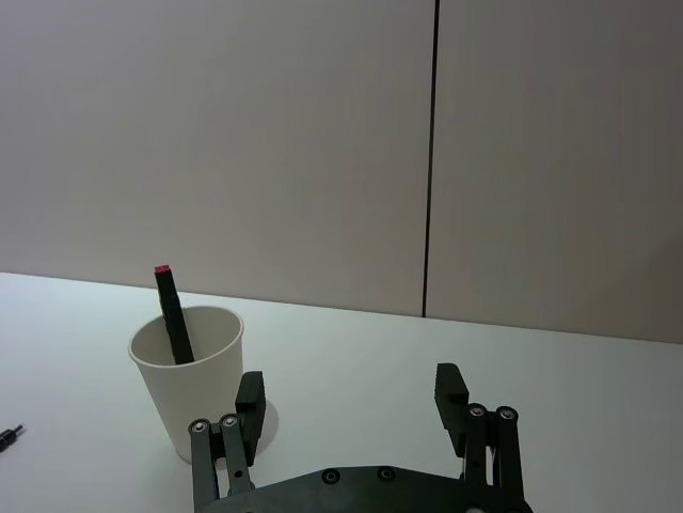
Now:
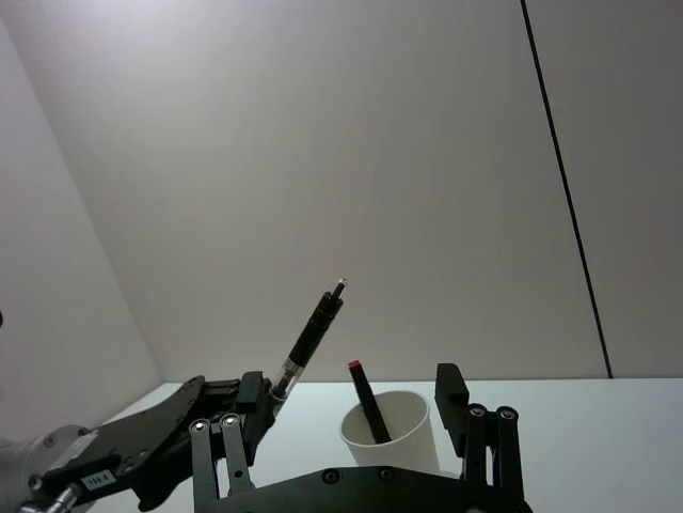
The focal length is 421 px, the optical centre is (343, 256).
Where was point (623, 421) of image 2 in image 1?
[425, 355]
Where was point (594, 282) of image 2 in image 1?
[432, 225]
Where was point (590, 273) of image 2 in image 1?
[431, 215]
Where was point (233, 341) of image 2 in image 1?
[16, 222]
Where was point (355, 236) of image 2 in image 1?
[196, 123]
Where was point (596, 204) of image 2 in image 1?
[453, 147]
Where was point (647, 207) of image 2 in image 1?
[495, 162]
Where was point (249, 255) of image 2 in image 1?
[47, 115]
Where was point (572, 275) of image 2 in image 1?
[415, 214]
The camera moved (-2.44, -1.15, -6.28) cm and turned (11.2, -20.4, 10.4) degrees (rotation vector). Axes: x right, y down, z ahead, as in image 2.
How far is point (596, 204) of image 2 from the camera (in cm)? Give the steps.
In image 1: (453, 147)
Lens distortion: small
With the camera's turn undone = (453, 147) rotated by (-11.2, 20.4, -10.4) degrees = (611, 186)
Shift in y = 186 − 204 = -18 px
Pixels from centre = 186 − 256 = -70 px
Depth = (focal length × move down − pixels from centre × move ahead) / shift = (421 × (-1.15) − (-70) × (-6.28)) / (-18) = (-484.15 − 439.6) / (-18) = -923.75 / (-18) = 51.3 cm
